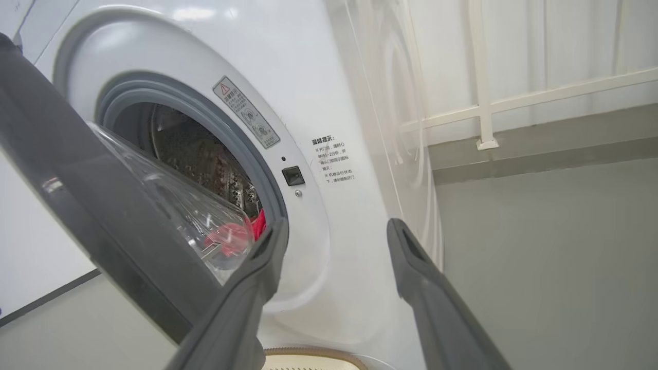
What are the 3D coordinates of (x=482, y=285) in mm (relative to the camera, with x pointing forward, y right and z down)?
(542, 340, 224)

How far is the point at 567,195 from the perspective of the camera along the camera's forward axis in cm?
66.4

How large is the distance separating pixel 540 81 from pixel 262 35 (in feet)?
3.34

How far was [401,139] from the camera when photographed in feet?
1.07

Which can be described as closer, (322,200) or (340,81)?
(340,81)

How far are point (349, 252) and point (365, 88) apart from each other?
173 millimetres

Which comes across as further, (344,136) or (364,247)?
(364,247)

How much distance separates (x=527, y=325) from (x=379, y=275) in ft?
1.25

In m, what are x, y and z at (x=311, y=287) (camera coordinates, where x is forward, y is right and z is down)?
(0.364, -0.022, 0.150)

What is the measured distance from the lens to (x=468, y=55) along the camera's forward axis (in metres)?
0.83

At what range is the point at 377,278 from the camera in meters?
0.29

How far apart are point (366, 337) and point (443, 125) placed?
33.51 inches

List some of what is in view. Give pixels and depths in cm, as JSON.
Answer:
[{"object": "washing machine", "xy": [308, 77], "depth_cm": 19.6}]

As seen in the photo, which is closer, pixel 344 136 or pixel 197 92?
pixel 344 136

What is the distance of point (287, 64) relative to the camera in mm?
197

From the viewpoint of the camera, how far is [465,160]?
34.80 inches

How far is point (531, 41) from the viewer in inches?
30.54

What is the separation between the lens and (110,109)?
1.055 ft
